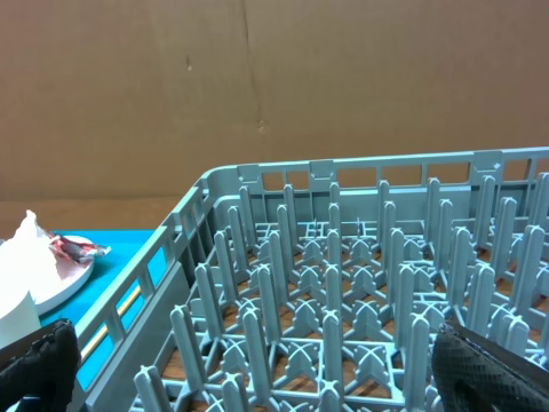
Question: How far is point (71, 18) from where the picture was taken, in centimeters? Roughly is fine. Tell me briefly.
Answer: Around 58 cm.

Question: How far is point (245, 145) from where the picture was taken, in centimeters? Roughly is fine. Tell me briefly.
Answer: Around 62 cm.

Question: How far is point (492, 48) from where the picture was taken, in centimeters? Roughly is fine. Tell me briefly.
Answer: Around 49 cm.

Question: How far is point (370, 302) from where the picture was taken, in centimeters? Roughly is fine. Tell me briefly.
Answer: Around 35 cm.

Question: How far is point (183, 319) from where the picture was taken, in centimeters? Roughly is fine. Tell me briefly.
Answer: Around 25 cm.

Question: How far is point (485, 39) from where the picture was taken, in centimeters? Roughly is fine. Tell me briefly.
Answer: Around 49 cm.

